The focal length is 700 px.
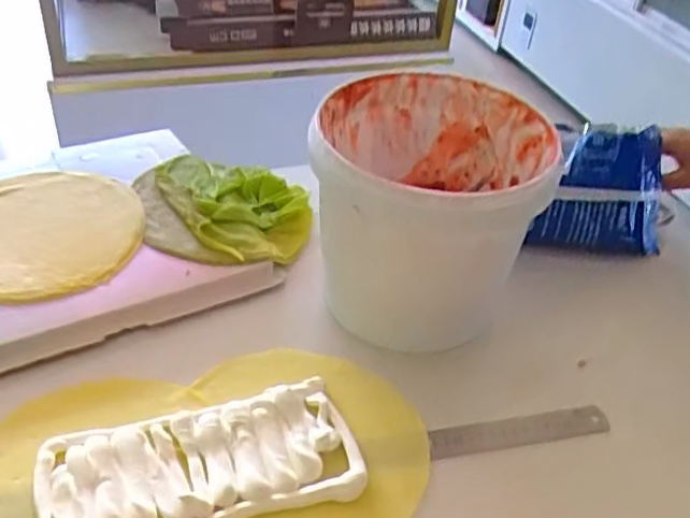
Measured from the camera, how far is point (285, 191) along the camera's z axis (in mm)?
790

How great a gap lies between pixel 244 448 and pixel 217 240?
9.13 inches

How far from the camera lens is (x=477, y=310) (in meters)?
0.634

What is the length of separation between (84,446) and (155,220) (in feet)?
0.843

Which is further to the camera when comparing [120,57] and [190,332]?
[120,57]

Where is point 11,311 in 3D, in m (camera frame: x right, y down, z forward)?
(-0.288, 0.045, 0.602)

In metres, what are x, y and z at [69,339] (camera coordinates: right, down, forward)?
(-0.237, 0.069, 0.601)

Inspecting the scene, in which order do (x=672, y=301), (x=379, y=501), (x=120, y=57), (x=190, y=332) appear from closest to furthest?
1. (x=379, y=501)
2. (x=190, y=332)
3. (x=672, y=301)
4. (x=120, y=57)

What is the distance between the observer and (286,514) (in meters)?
0.508

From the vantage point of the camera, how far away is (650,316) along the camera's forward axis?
73.2 cm

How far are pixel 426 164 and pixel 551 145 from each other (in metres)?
0.156

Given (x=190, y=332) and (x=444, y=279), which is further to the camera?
(x=190, y=332)

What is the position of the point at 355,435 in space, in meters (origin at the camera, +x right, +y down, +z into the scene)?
(0.008, 0.143, 0.563)

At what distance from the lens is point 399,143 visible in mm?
707

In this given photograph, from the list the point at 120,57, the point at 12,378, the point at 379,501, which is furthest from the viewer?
the point at 120,57

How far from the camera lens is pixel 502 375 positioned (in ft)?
2.193

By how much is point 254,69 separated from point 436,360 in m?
1.250

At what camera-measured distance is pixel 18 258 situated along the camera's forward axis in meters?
0.663

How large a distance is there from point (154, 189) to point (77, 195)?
79mm

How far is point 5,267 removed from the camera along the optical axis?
0.651 metres

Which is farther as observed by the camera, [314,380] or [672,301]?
[672,301]

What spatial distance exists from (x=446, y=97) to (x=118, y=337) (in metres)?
0.384

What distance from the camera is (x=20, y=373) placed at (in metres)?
0.580
